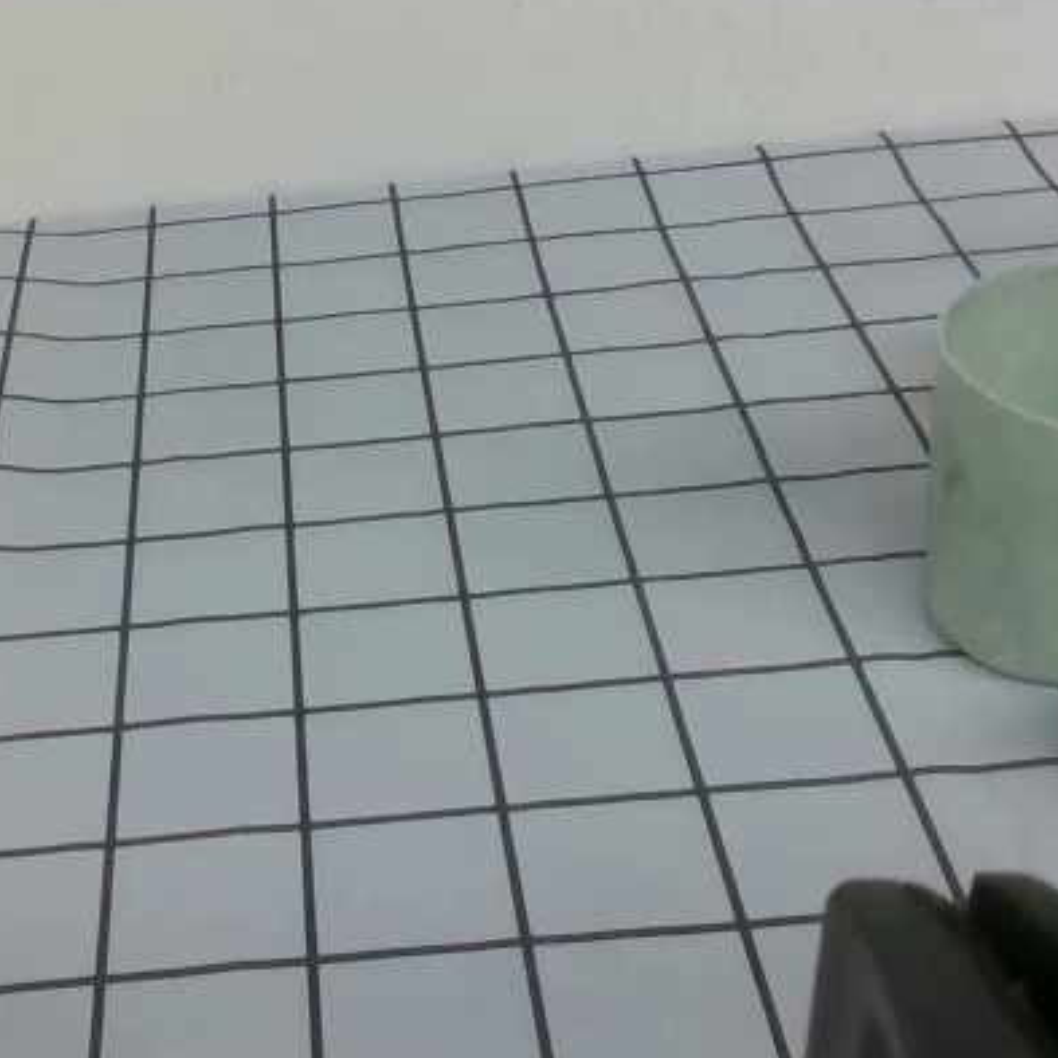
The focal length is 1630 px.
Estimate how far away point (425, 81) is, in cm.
66.4
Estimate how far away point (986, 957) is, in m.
0.10
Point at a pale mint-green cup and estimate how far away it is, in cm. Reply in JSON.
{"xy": [1051, 460], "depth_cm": 37.5}
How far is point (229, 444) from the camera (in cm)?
54.9
